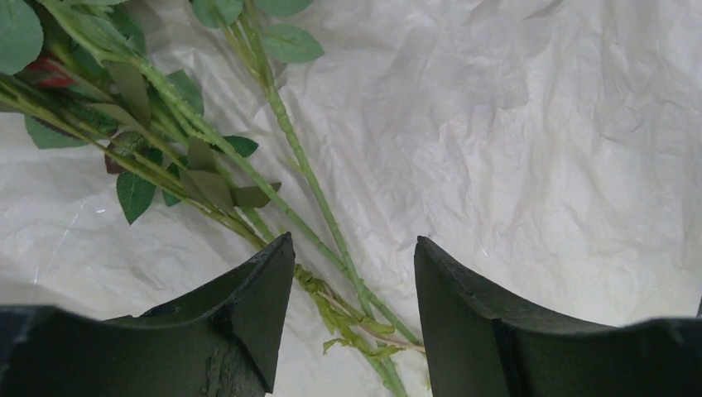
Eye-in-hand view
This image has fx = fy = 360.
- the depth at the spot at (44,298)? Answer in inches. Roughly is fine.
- 8 inches
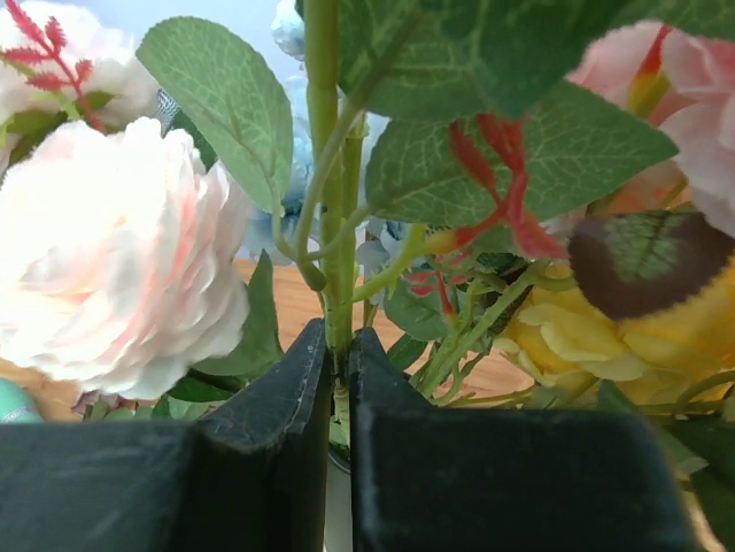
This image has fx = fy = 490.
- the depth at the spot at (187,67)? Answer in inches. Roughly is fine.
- 4 inches
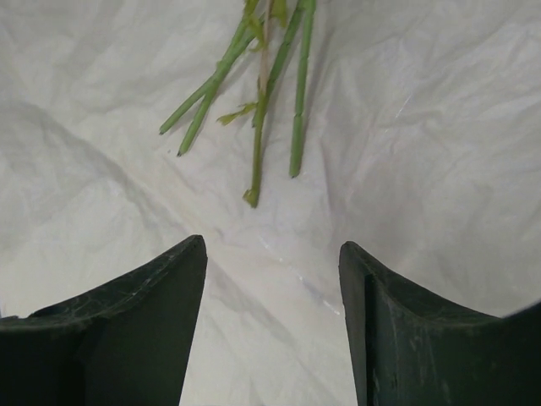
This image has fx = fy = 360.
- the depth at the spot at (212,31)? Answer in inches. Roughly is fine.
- 9 inches
